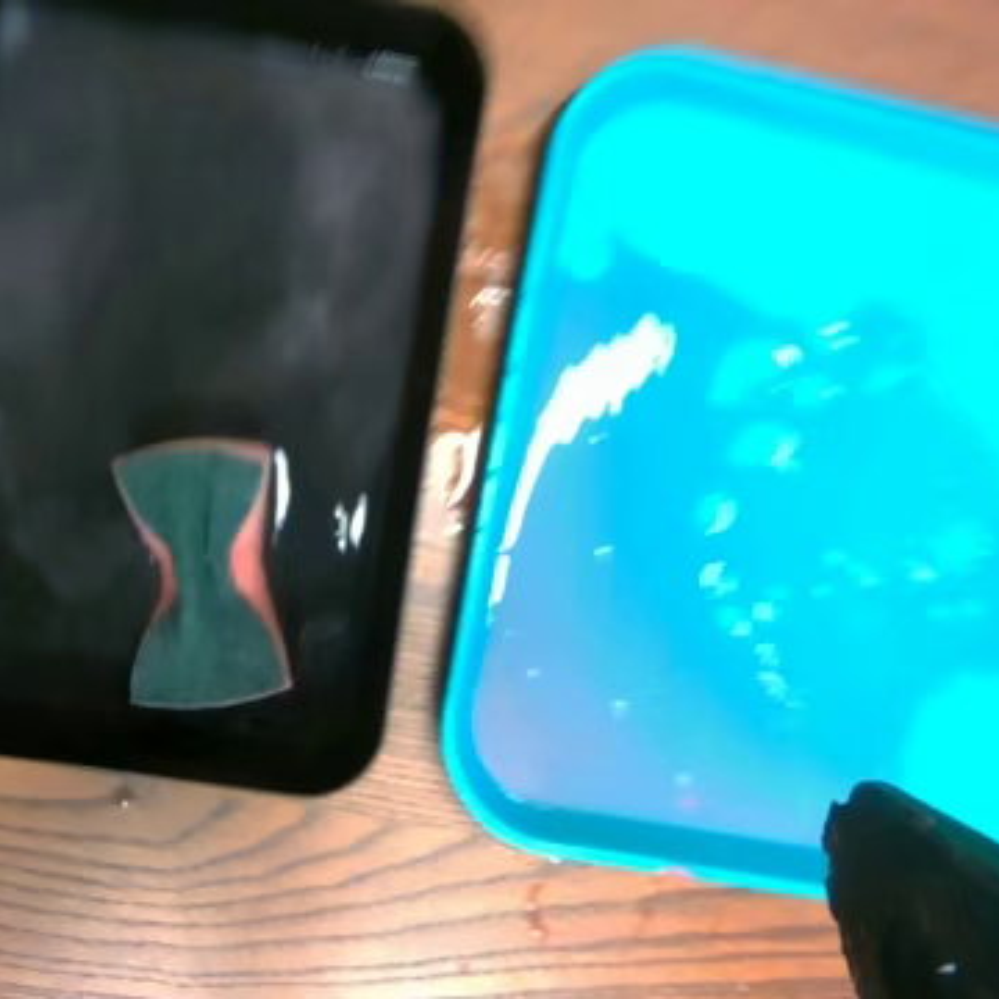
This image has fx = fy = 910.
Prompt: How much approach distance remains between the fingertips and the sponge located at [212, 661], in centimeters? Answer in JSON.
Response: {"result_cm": 18}

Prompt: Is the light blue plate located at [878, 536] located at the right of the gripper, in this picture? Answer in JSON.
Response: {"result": true}

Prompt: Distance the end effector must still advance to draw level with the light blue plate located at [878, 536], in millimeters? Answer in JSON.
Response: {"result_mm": 245}

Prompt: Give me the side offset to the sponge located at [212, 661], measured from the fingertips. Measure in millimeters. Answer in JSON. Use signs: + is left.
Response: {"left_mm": 62}

